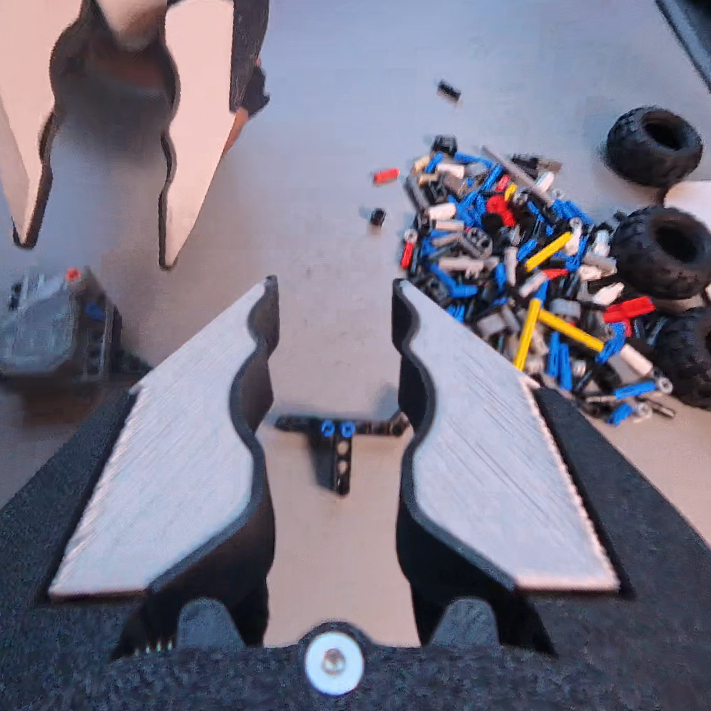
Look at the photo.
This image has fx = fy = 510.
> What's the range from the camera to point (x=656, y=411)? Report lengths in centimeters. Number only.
25.7
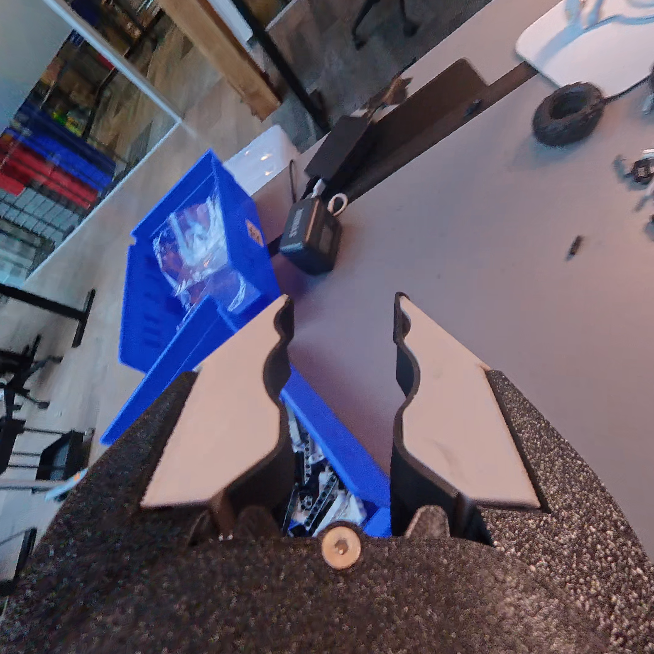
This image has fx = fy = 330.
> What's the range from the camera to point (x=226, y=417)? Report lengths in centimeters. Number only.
8.1
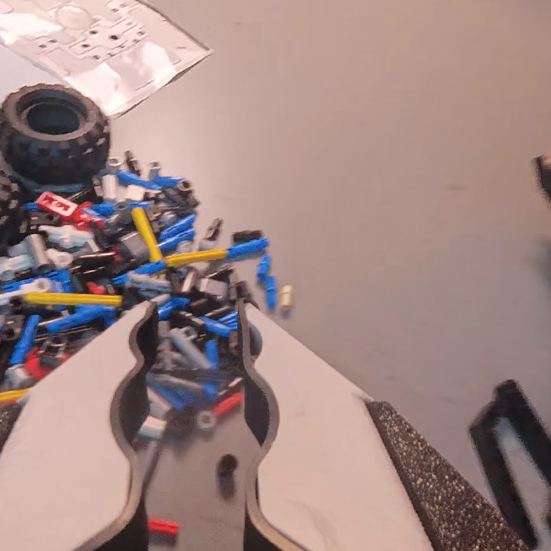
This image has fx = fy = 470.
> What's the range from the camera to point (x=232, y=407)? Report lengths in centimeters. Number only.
18.7
